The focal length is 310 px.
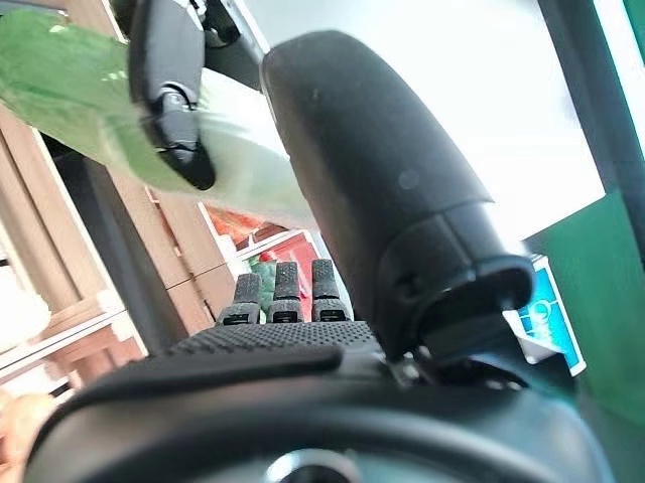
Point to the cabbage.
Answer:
(237, 146)

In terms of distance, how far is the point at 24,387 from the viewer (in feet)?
1.32
